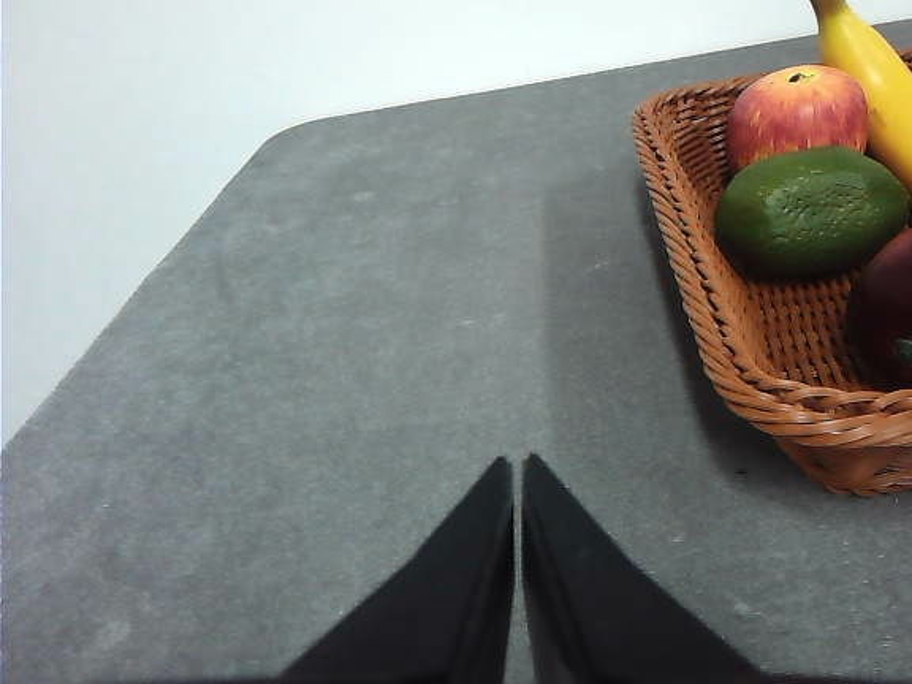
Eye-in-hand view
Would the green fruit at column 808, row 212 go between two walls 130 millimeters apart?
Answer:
Yep
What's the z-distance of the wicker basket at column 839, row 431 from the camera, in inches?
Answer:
Roughly 7.7 inches
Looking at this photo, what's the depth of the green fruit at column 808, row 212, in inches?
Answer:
Roughly 12.0 inches
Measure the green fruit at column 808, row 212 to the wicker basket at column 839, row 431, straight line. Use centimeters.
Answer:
Roughly 13.8 centimeters
